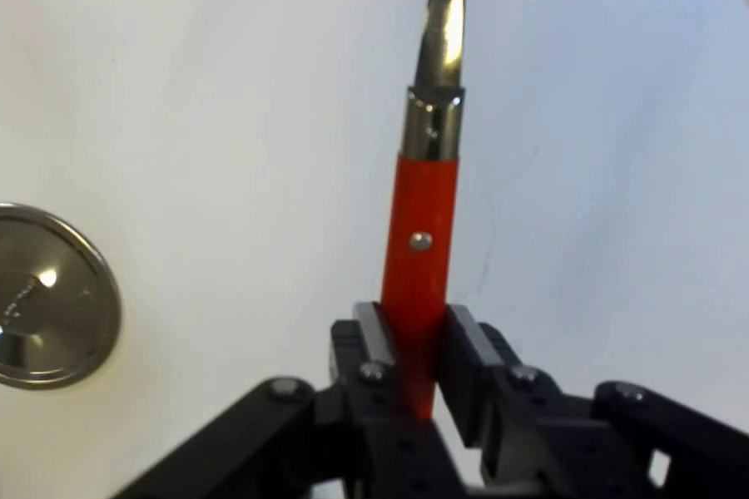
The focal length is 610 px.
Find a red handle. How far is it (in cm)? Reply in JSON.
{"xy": [424, 192], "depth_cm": 14.6}
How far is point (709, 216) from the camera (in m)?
0.268
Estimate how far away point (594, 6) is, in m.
0.244
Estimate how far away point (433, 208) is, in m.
0.147
